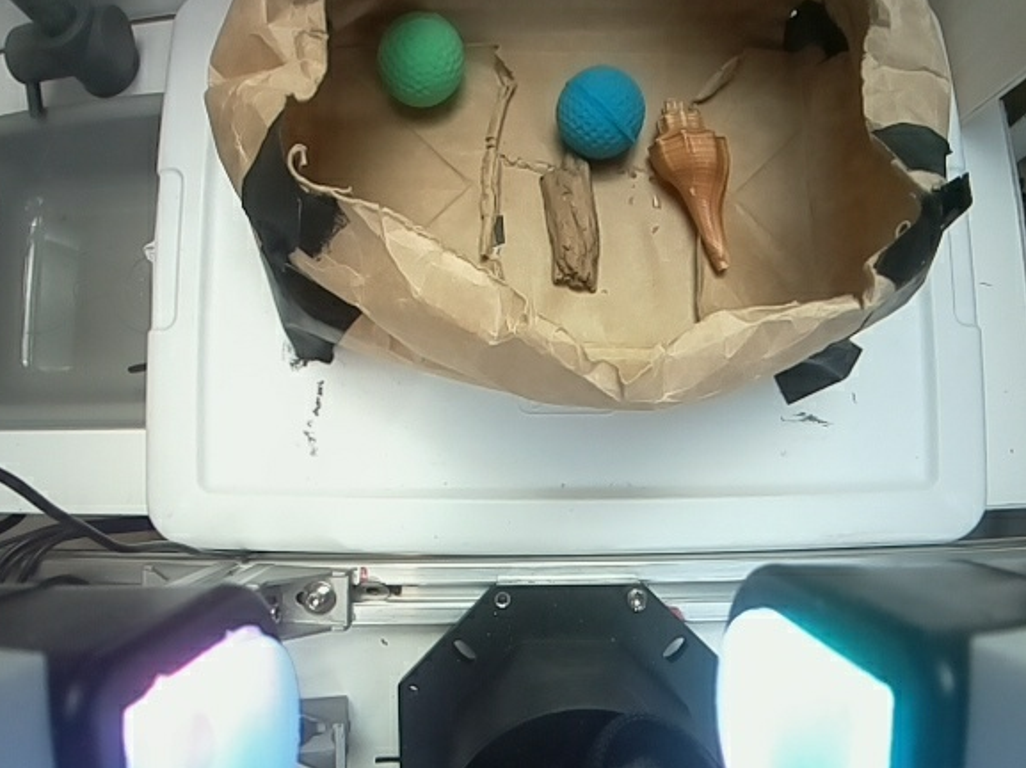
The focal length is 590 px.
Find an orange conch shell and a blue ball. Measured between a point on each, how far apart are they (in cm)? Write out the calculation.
Orange conch shell: pixel (692, 171), depth ≈ 26.6 cm
Blue ball: pixel (601, 112), depth ≈ 25.8 cm
Offset across the image ≈ 4.9 cm
Depth offset = 26.6 − 25.8 = 0.8 cm
Straight-line distance = √(offset across the image² + depth offset²) = √(4.9² + 0.8²) = 5.0 cm
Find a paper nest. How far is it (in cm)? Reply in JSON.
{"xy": [536, 335], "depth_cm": 16.8}
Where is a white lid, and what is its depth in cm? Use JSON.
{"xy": [571, 459], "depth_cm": 27.6}
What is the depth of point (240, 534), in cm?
27.6
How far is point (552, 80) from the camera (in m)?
0.286
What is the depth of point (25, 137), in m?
0.306
